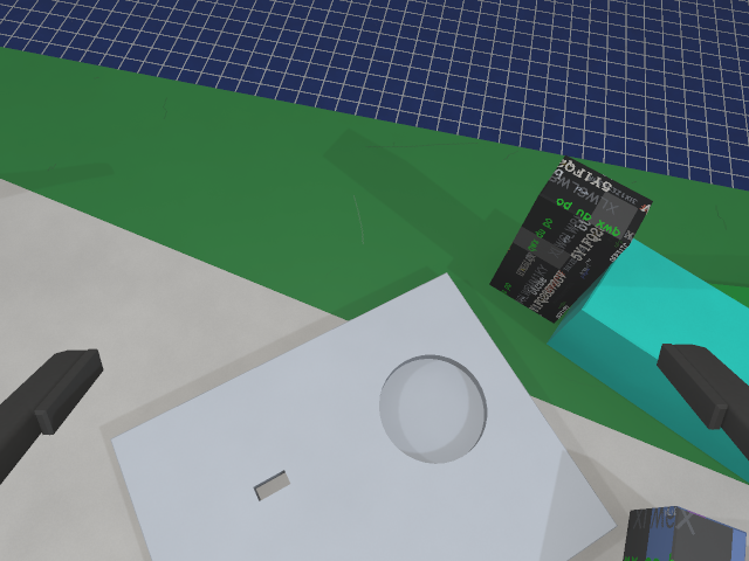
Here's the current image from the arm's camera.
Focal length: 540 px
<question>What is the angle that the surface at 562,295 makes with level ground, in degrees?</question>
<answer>~90 deg</answer>
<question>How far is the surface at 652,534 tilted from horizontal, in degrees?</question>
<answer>~90 deg</answer>
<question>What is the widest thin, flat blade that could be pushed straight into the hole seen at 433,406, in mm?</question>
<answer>~53 mm</answer>
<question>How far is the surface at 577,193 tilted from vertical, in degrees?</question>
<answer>~90 deg</answer>
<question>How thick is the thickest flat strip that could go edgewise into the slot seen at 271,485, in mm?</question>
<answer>~7 mm</answer>
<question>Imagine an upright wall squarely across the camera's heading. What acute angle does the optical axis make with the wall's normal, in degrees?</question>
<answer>~64 deg</answer>
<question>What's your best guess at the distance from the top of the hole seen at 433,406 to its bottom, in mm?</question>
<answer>~7 mm</answer>
